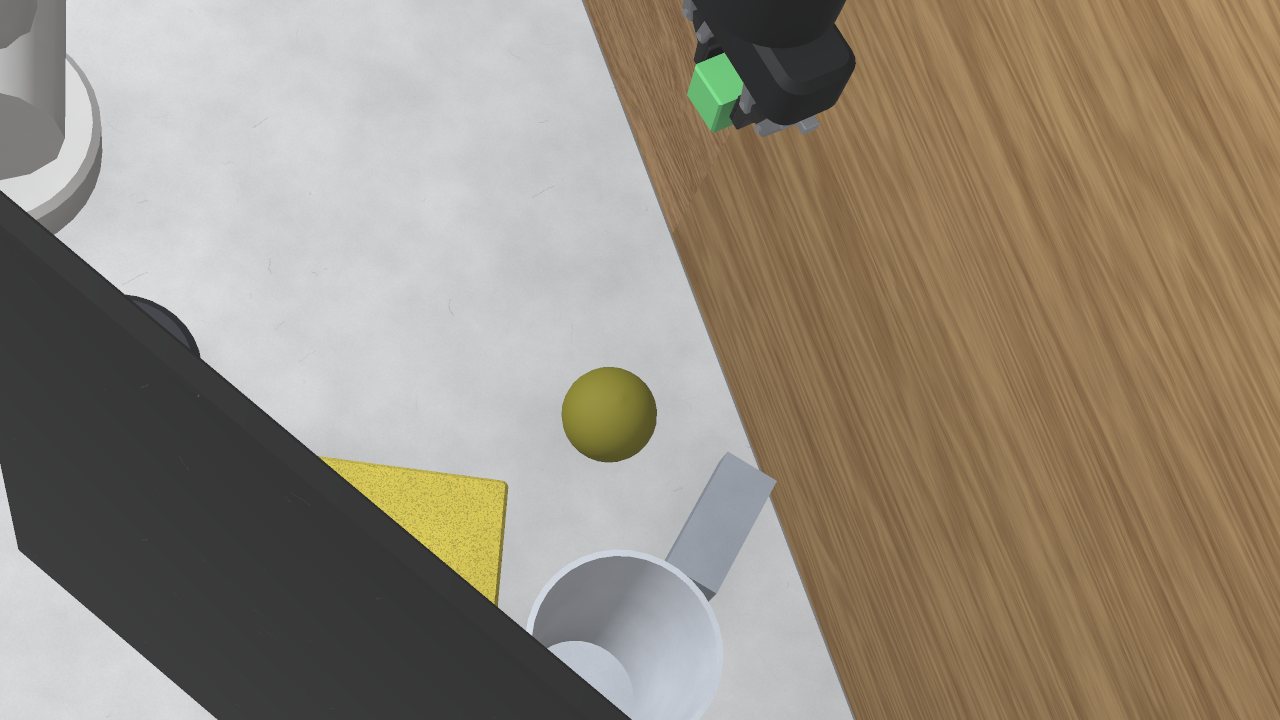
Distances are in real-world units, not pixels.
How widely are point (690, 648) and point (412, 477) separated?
16.1 centimetres

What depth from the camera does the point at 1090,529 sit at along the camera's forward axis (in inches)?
54.42

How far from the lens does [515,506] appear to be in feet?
3.183

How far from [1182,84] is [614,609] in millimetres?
518

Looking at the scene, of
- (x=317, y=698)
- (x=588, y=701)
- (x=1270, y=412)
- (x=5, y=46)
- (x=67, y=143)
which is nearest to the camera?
(x=588, y=701)

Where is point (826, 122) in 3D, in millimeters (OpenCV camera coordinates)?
(159, -203, 1623)

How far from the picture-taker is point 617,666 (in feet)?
3.107

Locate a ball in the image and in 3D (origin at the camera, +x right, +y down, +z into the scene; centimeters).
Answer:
[609,414], at (-1.5, 2.7, 95.0)

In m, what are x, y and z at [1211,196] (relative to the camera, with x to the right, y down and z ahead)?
(0.350, -0.100, 1.166)

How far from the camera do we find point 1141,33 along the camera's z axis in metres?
1.193

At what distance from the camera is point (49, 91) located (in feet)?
2.793

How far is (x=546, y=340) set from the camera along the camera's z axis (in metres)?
1.009

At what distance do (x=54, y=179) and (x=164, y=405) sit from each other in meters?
0.497

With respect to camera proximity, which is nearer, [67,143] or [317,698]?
[317,698]

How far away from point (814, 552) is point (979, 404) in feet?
1.345

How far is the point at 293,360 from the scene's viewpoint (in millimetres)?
971

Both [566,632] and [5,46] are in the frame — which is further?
[566,632]

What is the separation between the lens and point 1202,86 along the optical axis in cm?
115.0
